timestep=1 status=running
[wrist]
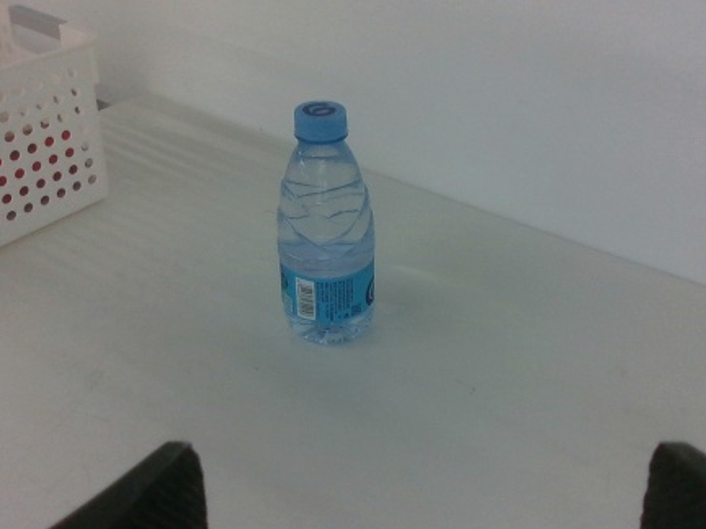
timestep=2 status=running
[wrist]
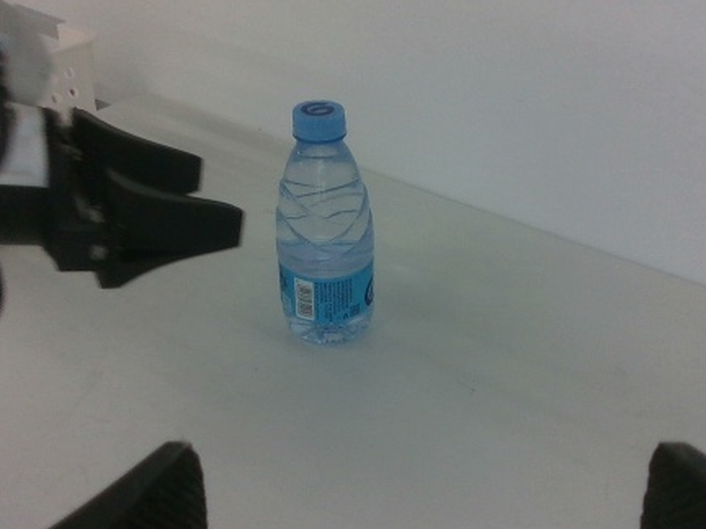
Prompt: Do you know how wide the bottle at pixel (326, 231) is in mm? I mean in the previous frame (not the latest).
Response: 62 mm

